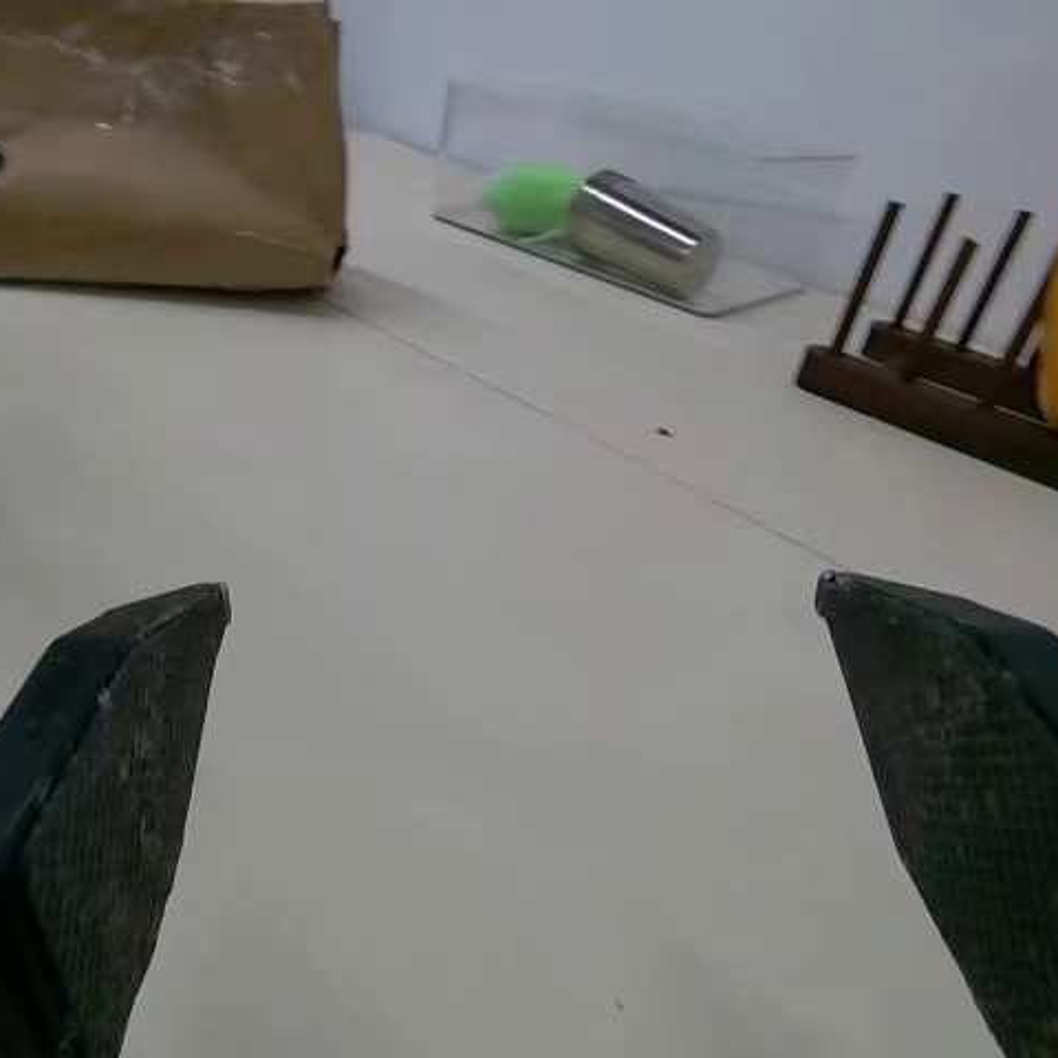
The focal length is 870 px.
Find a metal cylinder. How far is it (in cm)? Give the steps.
Location: (620, 225)
Endpoints: (574, 200), (714, 270)
Size in the image = sqrt((714 - 574)^2 + (270 - 200)^2) = 157 px
True size ≈ 10.3 cm
Depth = focal length * true size / size in the image = 870 * 10.3 / 157 = 57.1 cm
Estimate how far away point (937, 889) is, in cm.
7.9
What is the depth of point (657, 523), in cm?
29.4
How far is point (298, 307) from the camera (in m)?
0.430
